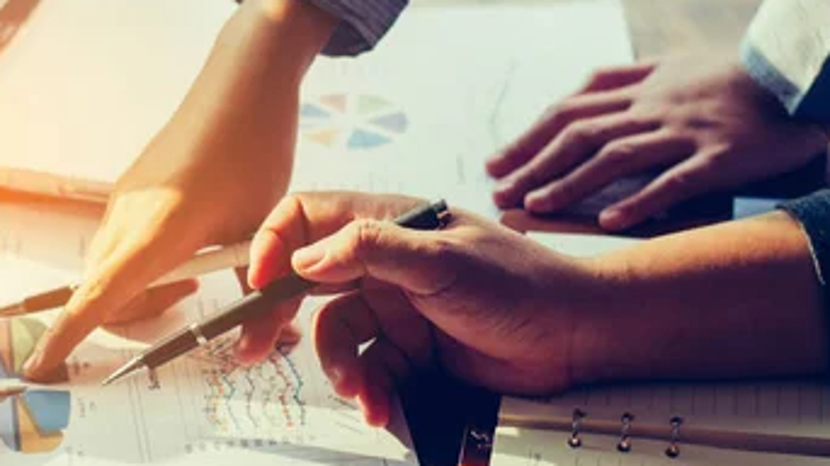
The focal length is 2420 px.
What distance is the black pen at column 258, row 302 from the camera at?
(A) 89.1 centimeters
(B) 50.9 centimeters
(A) 89.1 centimeters
